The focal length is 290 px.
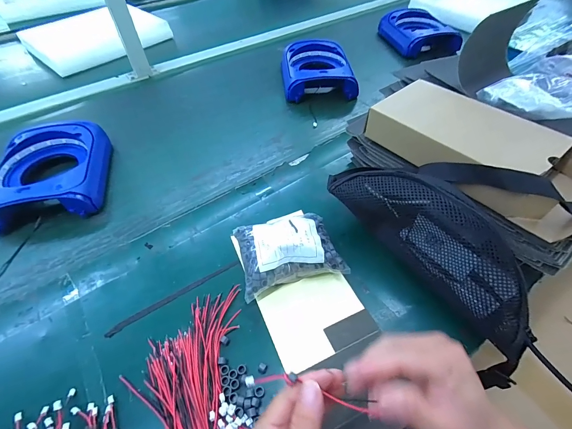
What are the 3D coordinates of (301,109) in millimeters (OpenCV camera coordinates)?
(36, -244, 678)

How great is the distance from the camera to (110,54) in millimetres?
822

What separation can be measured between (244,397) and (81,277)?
0.927 feet

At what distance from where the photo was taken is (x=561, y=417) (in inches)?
17.24

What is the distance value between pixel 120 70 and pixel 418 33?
826 millimetres

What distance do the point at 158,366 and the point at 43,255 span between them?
0.885ft

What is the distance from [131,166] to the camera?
1.874ft

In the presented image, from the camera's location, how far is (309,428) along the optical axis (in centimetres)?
21.3

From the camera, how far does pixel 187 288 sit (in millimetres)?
397

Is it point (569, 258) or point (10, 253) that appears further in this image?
point (10, 253)

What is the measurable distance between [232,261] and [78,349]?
20.7cm

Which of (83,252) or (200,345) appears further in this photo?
(83,252)

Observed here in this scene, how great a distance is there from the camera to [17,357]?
344 mm

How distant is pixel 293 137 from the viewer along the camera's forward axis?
0.610 m

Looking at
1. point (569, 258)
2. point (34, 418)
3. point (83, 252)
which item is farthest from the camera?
point (83, 252)

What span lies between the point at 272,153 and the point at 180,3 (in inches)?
38.18

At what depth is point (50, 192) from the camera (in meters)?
0.446

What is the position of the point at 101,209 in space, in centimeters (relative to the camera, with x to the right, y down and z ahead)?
(-31.0, -0.8, 49.1)

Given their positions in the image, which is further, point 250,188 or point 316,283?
point 250,188

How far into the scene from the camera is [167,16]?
3.710 feet

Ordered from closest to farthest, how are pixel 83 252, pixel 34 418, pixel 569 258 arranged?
1. pixel 34 418
2. pixel 569 258
3. pixel 83 252

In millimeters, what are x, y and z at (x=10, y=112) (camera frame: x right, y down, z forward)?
(-613, -227, 648)

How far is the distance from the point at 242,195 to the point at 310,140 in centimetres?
19.2
